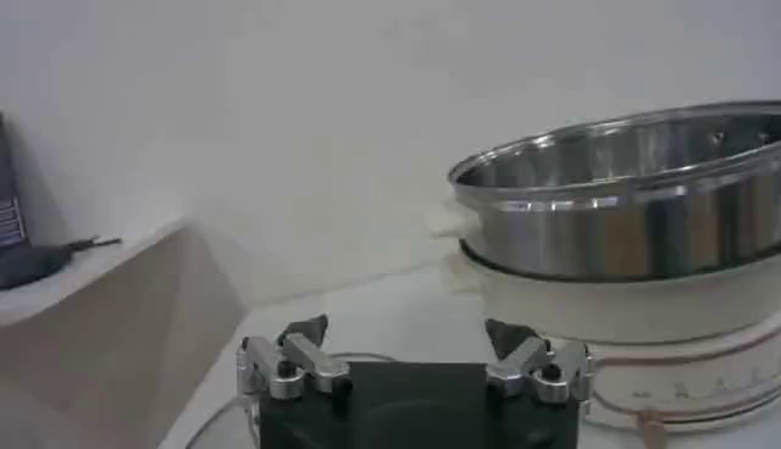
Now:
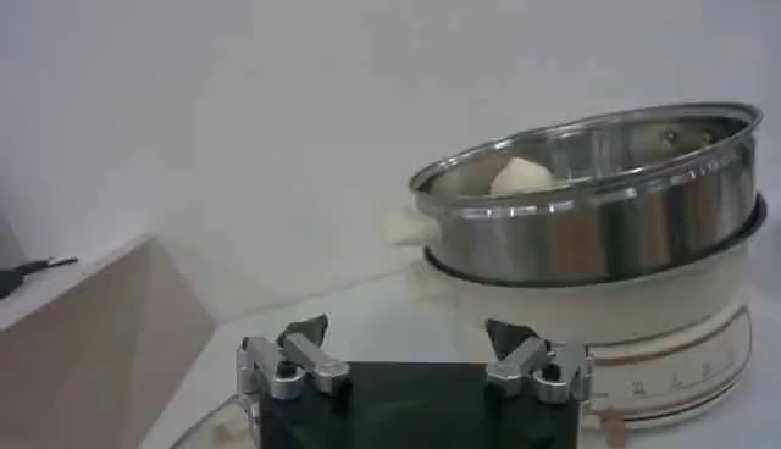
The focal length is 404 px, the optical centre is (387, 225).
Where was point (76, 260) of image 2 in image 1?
[119, 241]
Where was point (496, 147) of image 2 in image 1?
[535, 142]
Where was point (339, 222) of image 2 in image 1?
[372, 214]
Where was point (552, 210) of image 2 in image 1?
[595, 206]
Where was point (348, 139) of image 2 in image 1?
[383, 132]
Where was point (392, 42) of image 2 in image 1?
[430, 35]
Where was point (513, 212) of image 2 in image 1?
[554, 207]
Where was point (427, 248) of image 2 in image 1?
[463, 240]
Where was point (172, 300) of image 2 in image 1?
[209, 285]
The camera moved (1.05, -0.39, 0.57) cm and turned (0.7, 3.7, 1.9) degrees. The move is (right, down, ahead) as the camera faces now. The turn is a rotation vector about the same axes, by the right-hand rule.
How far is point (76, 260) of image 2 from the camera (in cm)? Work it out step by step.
Match in image 1: (119, 241)
Lens distortion: small
With the camera's turn undone = (119, 241) rotated by (-0.7, -3.7, -1.9) degrees = (80, 257)
Shift in x = 80 − 76 = 4 px, too small to triangulate
Estimated depth ≈ 59.8 cm
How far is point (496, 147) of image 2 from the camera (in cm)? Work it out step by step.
Match in image 1: (535, 142)
Lens distortion: small
With the camera's turn undone = (535, 142) rotated by (-0.7, -3.7, -1.9) degrees = (503, 144)
Shift in x = 503 − 496 = 7 px, too small to triangulate
Estimated depth ≈ 49.9 cm
